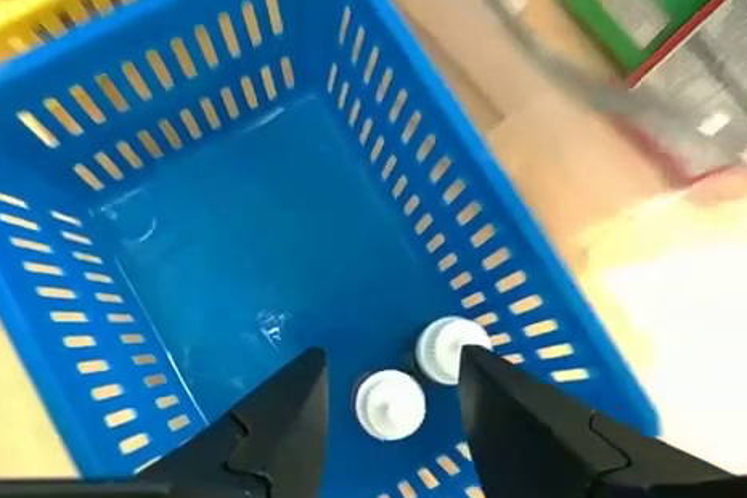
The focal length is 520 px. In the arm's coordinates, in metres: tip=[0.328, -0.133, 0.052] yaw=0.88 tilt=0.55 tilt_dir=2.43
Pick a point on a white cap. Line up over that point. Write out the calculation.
White cap: at (387, 397)
Where the gripper would land: (399, 376)
Error right in the picture ≈ -0.003 m
Error up in the picture ≈ -0.005 m
Picture right, in the arm's axes = (cos(yaw), sin(yaw)) = (cos(0.88), sin(0.88)) = (0.637, 0.771)
Picture up, in the arm's axes = (-sin(yaw), cos(yaw)) = (-0.771, 0.637)
Move = error right × picture right + error up × picture up = -0.003 × (0.637, 0.771) + (-0.005) × (-0.771, 0.637) = (0.002, -0.005) m
Target = tip + move = (0.328, -0.133) + (0.002, -0.005) = (0.330, -0.138) m
Length of the move = √(0.002² + (-0.005)²) = 0.005 m
Already lined up (within 0.02 m)? 0.005 < 0.02, so yes
